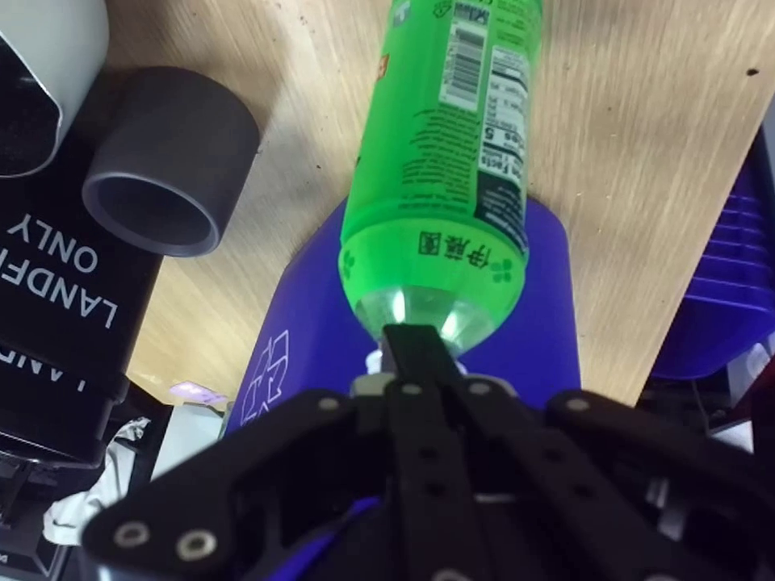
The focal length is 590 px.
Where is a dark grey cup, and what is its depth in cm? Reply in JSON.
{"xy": [174, 145], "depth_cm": 33.1}
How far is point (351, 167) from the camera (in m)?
0.40
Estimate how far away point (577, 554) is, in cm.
7.9
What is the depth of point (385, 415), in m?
0.12
